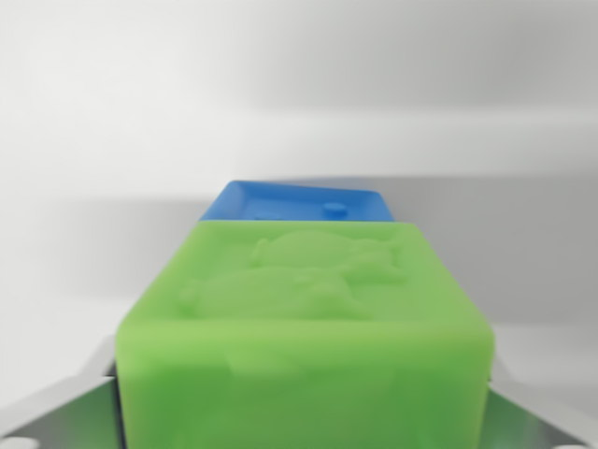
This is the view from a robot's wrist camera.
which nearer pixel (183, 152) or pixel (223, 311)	pixel (223, 311)
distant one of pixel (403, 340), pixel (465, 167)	pixel (465, 167)
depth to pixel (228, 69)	154 mm
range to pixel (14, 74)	155 mm
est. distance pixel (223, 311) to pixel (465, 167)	115 mm
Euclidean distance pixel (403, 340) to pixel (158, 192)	118 mm
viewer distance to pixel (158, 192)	166 mm
